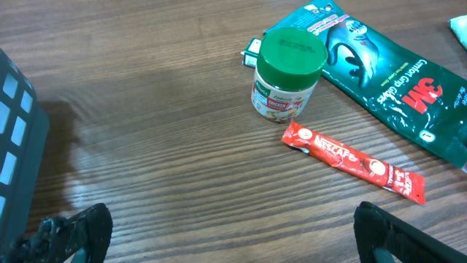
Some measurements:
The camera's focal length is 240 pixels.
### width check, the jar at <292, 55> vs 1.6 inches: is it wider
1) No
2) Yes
2

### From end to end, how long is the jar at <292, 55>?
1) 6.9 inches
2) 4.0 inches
2

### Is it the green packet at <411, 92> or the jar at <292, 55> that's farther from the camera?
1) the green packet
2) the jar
1

